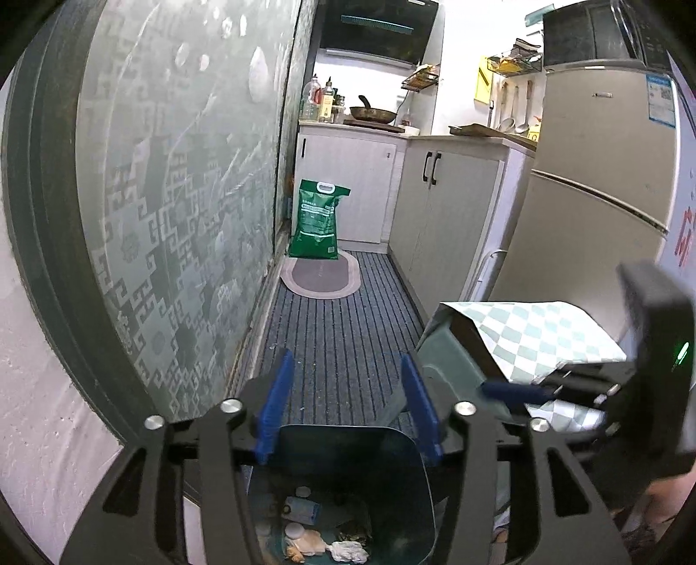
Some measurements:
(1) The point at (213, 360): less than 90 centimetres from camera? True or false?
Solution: True
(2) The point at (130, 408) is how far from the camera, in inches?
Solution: 6.5 inches
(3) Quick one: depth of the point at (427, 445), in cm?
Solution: 7.3 centimetres
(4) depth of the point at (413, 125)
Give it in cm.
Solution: 150.6 centimetres
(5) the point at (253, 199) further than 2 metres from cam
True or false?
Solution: False
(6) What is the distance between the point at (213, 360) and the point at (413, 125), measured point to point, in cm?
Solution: 176.5 centimetres
